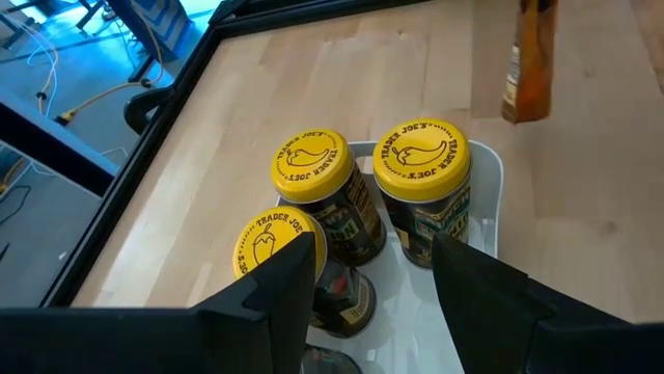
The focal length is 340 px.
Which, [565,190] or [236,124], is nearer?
[565,190]

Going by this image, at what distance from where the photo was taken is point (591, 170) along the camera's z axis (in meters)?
0.248

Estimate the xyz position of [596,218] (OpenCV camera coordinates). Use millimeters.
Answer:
(181, 20, 230)

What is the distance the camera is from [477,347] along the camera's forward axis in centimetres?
7.7

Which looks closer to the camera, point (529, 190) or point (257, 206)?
point (529, 190)

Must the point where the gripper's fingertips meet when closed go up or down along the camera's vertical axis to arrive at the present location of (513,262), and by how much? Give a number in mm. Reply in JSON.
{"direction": "down", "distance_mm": 31}

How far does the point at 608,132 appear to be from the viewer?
260mm

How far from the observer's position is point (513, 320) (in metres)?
0.063

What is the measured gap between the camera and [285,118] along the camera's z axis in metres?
0.392

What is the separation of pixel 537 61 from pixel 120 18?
9.430 feet

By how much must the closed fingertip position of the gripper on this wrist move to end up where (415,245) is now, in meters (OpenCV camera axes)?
(0.043, 0.018, 0.114)

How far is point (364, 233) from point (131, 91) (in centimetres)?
281.6

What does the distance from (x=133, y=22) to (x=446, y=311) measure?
9.535ft

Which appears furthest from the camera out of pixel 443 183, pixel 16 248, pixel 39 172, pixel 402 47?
pixel 39 172

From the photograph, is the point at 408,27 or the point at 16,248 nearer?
the point at 408,27

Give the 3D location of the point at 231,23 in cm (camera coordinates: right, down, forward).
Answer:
(-16.4, -26.5, 53.0)

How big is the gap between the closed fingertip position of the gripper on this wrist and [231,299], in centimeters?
5.5

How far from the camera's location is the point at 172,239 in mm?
349

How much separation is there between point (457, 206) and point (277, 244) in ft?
0.322

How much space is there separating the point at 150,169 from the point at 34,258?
2.000m

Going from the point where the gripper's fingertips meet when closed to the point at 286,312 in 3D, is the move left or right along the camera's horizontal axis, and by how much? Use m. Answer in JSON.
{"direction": "left", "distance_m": 0.020}

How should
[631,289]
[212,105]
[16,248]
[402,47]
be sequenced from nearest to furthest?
[631,289]
[402,47]
[212,105]
[16,248]

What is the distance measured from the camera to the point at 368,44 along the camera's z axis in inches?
16.38

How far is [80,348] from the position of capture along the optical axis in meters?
0.036

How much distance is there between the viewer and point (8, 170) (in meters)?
2.442

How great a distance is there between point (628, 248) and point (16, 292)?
94.26 inches

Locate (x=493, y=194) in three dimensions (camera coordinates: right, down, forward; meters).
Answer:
(0.096, 0.003, 0.204)
